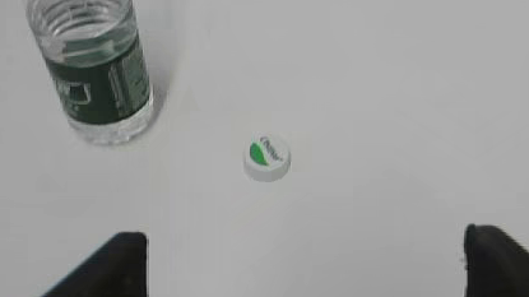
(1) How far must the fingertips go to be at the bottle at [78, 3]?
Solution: Around 0.283 m
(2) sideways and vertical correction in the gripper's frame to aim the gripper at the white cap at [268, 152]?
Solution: 0.023 m to the left; 0.101 m down
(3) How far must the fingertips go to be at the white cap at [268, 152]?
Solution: Around 0.296 m
